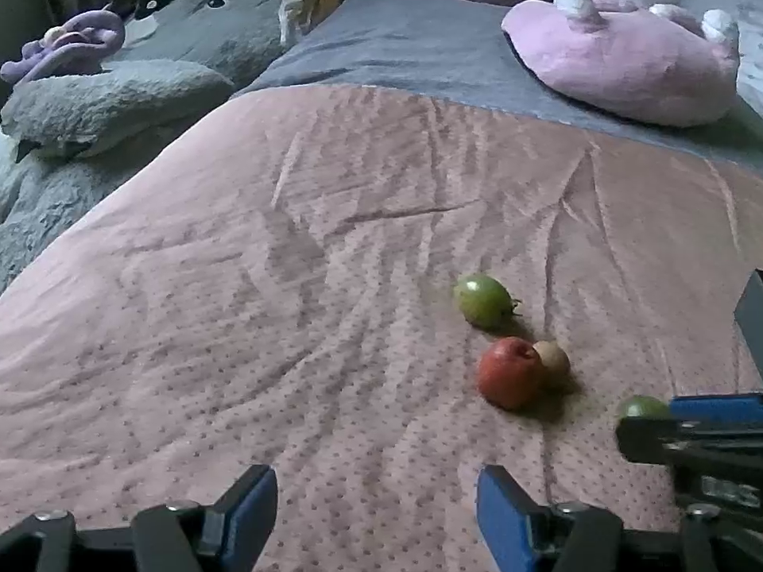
I'd like the distance from the camera to the green round fruit seen at <482, 299>. Measure in cm.
Answer: About 35.2 cm.
Distance from the green round fruit seen at <482, 299> to the pink plush toy seen at <615, 44> (cm)?
Answer: About 48.0 cm.
How much jaw opening does the green round fruit seen at <482, 299> require (cm)?
Answer: About 2.9 cm.
Give me the depth of the pink plush toy seen at <615, 44>. Measure in cm.
Answer: About 61.5 cm.
Depth of the pink bedspread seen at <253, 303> from the viewer (cm)?
Answer: About 34.3 cm.
